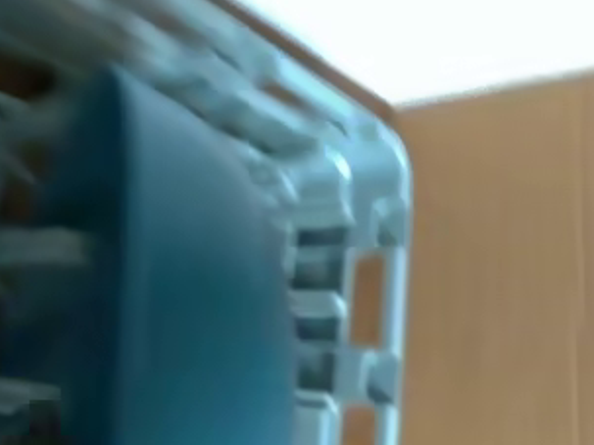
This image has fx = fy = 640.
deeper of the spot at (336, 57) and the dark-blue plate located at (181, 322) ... the spot at (336, 57)
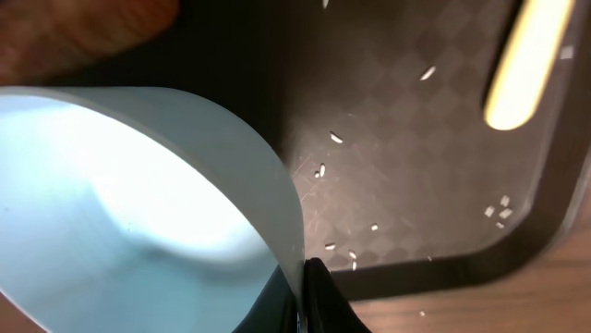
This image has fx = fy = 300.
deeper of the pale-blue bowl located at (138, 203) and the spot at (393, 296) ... the spot at (393, 296)
